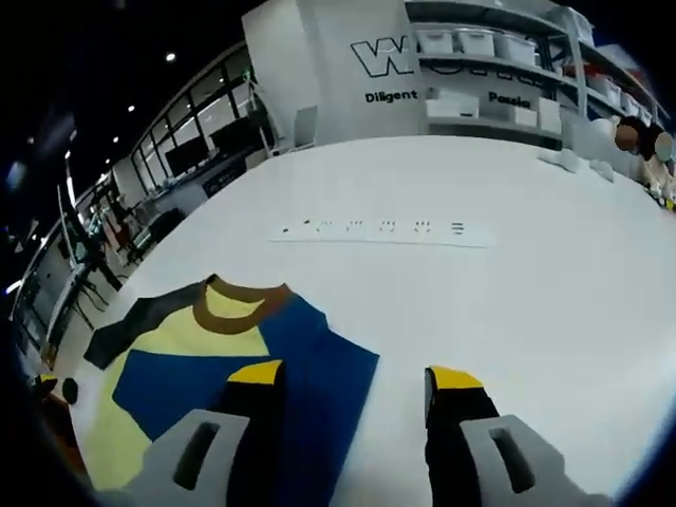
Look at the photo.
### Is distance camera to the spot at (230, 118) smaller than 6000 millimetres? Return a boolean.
True

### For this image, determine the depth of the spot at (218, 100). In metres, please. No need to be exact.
Maybe 2.40 metres.

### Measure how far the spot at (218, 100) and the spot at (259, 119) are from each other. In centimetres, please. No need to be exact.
Estimated: 175 centimetres.

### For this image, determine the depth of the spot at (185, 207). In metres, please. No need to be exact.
Looks like 1.73 metres.

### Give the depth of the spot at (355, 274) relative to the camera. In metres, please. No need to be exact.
Approximately 0.22 metres.

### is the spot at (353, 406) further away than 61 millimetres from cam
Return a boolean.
True

